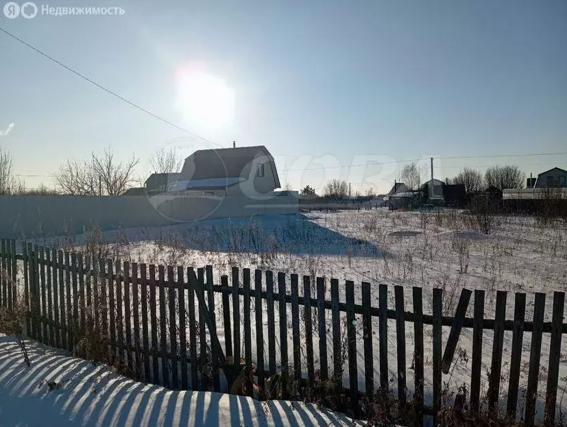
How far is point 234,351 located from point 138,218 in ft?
60.8

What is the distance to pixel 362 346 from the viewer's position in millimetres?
4056

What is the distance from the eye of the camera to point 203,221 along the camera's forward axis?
2353cm

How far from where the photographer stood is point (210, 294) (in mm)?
3587

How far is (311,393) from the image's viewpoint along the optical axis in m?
3.16

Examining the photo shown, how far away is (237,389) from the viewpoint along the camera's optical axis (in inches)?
134

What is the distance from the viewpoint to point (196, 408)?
2792 millimetres

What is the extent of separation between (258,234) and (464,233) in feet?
24.4

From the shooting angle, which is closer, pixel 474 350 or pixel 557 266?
pixel 474 350

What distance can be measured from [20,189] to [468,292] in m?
34.1

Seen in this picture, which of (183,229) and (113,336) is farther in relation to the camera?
(183,229)

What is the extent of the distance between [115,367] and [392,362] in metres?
3.13

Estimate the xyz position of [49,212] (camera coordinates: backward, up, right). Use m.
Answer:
(-16.13, 0.06, -10.84)

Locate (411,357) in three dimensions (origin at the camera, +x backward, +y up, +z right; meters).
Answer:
(-3.79, -1.57, 1.40)

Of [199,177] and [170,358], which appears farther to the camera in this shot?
[199,177]

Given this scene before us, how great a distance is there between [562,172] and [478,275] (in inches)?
2515

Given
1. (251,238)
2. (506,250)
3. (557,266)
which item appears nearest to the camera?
(557,266)

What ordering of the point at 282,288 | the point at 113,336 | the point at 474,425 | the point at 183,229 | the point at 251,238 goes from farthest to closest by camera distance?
1. the point at 183,229
2. the point at 251,238
3. the point at 113,336
4. the point at 282,288
5. the point at 474,425

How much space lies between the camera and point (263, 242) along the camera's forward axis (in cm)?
1161

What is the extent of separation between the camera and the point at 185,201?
23.2 meters

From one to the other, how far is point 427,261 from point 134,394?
23.4 ft

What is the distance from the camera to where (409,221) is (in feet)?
66.2

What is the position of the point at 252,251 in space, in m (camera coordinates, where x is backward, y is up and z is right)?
(-10.08, -1.12, -0.90)
